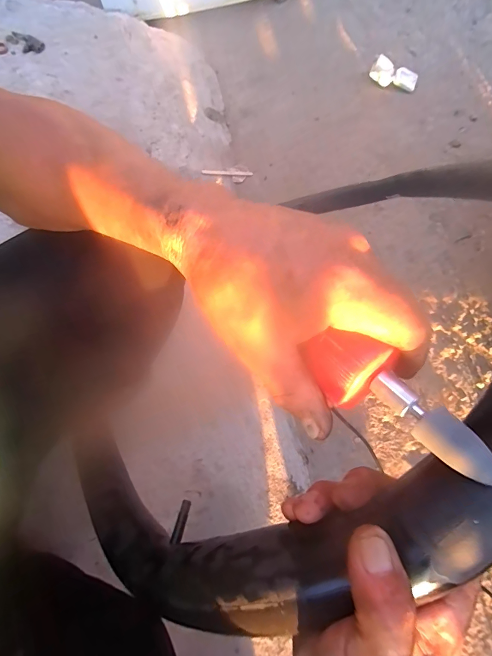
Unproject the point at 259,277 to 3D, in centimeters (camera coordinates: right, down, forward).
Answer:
(0.6, -2.3, 16.0)

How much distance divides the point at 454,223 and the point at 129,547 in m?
0.98

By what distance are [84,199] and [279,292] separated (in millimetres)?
144

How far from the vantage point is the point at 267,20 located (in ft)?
3.64

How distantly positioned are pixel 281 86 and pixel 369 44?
0.32 metres

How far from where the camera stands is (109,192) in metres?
0.20

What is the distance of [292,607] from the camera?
17.6 cm

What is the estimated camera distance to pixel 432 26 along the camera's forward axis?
109.0cm

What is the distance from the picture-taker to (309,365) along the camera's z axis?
178mm

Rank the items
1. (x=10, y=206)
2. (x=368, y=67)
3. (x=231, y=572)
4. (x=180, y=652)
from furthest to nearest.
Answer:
(x=368, y=67) → (x=180, y=652) → (x=10, y=206) → (x=231, y=572)

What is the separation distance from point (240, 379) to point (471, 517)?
531mm

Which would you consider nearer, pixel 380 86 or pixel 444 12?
pixel 380 86

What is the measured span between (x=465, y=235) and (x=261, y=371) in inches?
34.94

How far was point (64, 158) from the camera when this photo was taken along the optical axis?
0.714 ft

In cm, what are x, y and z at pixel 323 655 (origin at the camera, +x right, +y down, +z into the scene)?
(3.6, 15.3, 16.1)

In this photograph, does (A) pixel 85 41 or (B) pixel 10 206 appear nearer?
(B) pixel 10 206

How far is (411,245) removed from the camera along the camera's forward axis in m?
0.81

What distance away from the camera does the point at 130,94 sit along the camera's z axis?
0.90m

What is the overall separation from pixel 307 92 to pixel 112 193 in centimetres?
105.5

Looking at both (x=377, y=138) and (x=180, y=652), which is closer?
(x=180, y=652)

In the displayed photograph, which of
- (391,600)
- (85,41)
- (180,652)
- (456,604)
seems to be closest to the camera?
(391,600)

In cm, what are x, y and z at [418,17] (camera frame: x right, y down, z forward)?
(55.6, -99.9, 110.8)

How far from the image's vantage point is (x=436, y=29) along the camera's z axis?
1.08 metres
